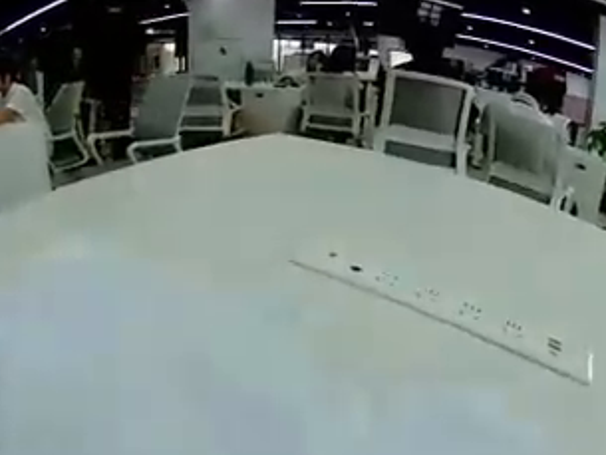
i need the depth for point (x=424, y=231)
Approximately 51.5 cm.
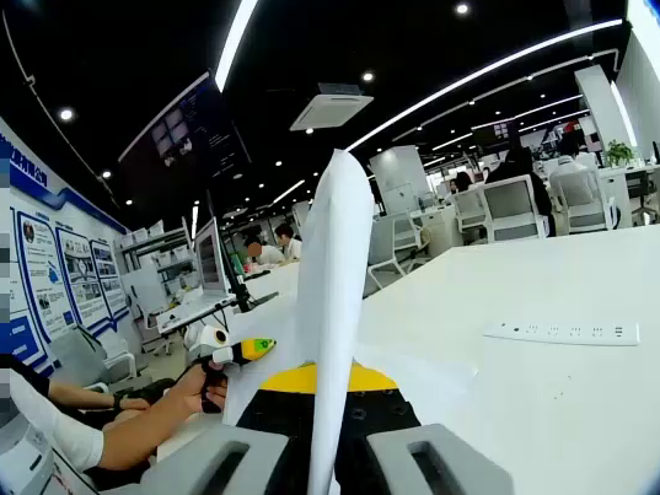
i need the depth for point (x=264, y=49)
Approximately 211.6 cm.
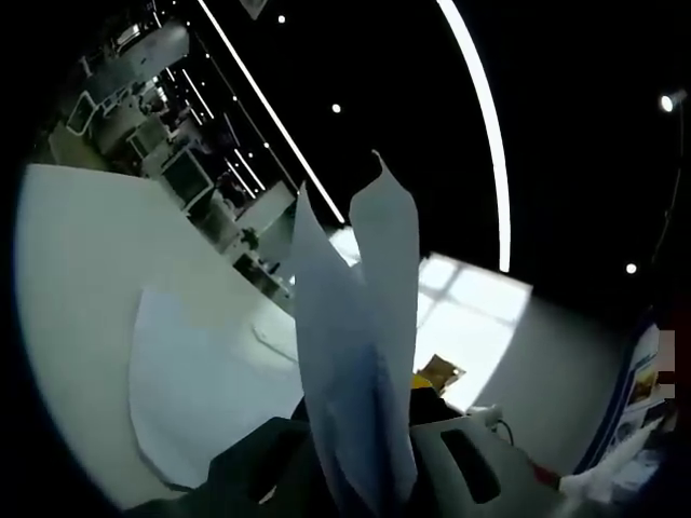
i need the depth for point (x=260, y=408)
Approximately 19.1 cm.
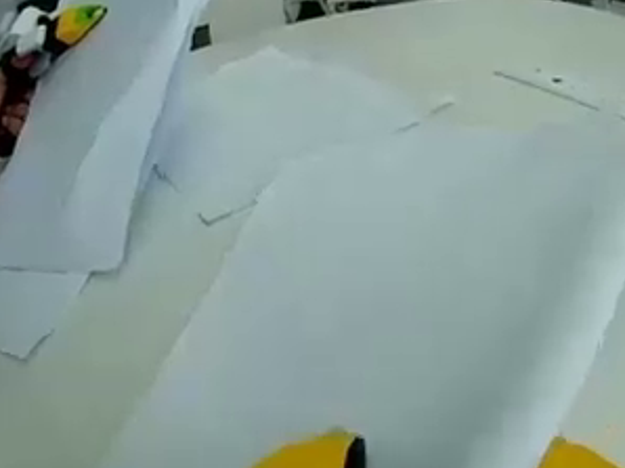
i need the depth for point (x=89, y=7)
Approximately 31.5 cm.
